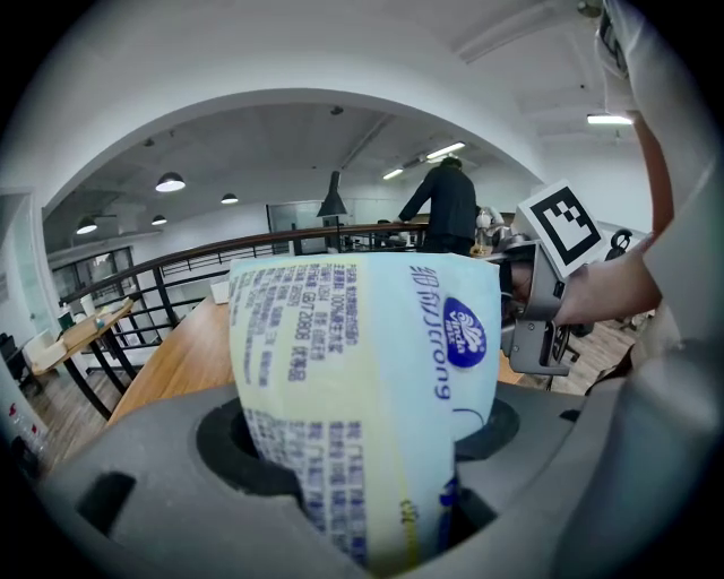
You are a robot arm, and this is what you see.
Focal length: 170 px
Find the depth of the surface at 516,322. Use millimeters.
It's roughly 118 mm from the lens.
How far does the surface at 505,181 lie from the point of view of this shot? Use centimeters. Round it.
Looks like 320 cm.
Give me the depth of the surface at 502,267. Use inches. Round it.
Approximately 5 in.
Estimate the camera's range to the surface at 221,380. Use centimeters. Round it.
The depth is 25 cm.
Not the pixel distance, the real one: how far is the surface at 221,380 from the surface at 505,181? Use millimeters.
Looks like 5735 mm.
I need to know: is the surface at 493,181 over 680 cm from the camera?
no
